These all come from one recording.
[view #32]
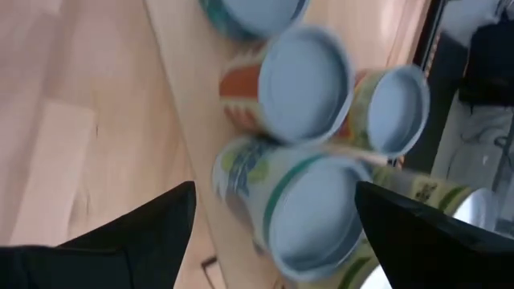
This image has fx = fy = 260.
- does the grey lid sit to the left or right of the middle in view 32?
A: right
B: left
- A: right
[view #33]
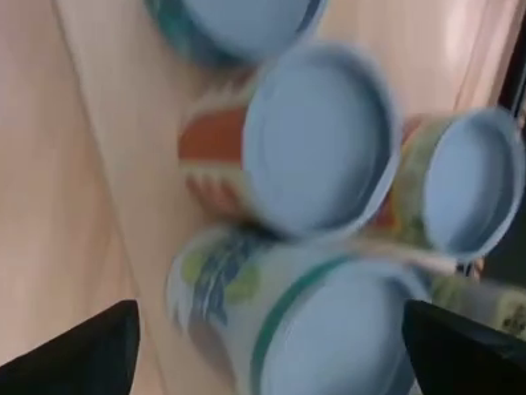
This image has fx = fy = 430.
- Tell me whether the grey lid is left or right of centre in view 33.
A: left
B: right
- B: right
